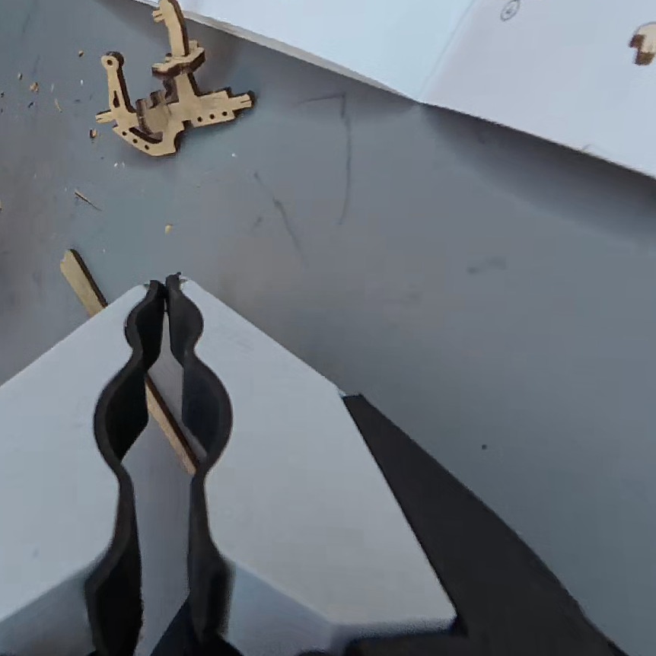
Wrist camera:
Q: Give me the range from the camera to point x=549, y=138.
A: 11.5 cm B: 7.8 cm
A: A
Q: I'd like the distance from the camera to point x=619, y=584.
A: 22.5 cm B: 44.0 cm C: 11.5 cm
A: C
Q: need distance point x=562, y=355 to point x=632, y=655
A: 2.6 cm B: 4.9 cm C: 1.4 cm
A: B
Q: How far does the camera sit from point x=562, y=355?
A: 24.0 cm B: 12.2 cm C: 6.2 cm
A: B
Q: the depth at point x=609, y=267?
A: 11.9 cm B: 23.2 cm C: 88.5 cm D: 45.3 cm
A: A
